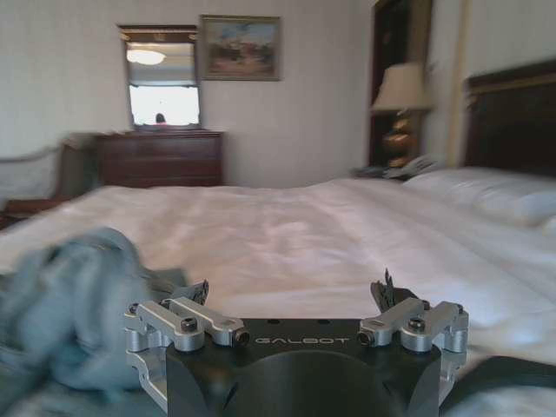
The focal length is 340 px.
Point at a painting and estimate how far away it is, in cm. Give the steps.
Pixel: (240, 43)
Endpoints: (202, 47), (279, 48)
Apparent size = √((279 − 202)² + (48 − 47)²) = 77 px
True size ≈ 77.6 cm
Distance = focal length × true size / apparent size = 340 × 77.6 / 77 = 342.6 cm
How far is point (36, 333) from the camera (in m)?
0.380
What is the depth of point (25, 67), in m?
3.246
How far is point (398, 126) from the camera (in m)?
2.487
